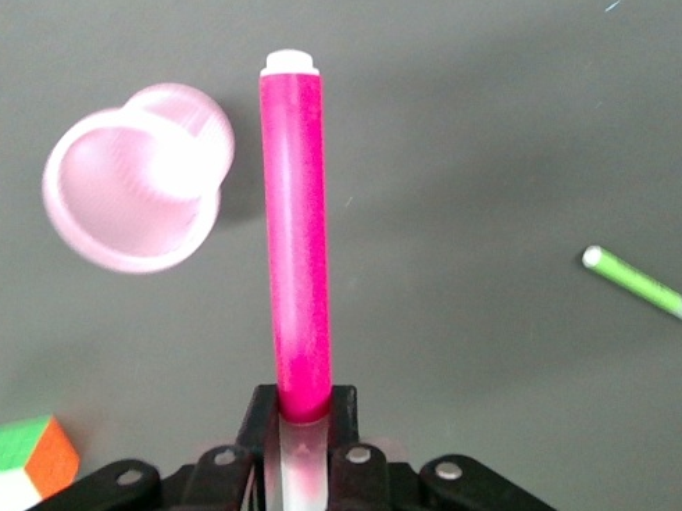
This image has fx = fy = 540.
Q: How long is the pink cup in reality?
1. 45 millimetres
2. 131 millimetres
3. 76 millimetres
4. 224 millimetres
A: 2
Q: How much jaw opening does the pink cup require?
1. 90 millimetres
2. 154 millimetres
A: 1
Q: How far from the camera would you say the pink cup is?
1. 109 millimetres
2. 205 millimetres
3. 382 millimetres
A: 3
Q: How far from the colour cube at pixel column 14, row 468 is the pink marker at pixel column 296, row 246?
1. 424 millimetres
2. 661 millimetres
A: 1
